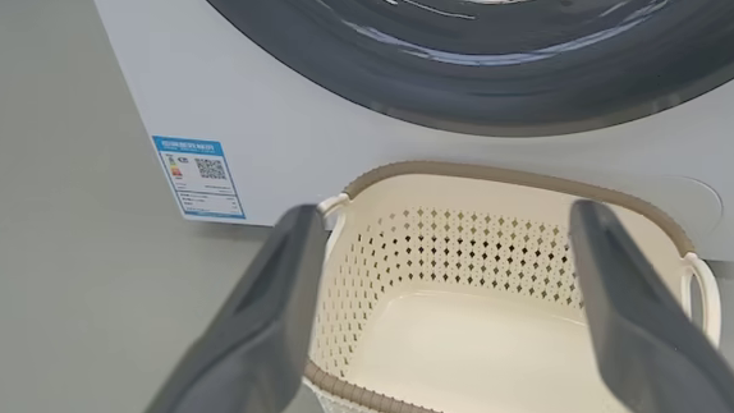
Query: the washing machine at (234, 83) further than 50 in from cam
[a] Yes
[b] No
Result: b
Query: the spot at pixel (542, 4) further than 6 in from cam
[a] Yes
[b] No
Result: a
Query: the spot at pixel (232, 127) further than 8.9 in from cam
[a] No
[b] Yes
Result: b
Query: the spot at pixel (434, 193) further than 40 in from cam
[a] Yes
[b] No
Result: b
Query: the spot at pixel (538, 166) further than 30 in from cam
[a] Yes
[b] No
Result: b
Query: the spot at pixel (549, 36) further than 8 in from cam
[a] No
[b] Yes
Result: b
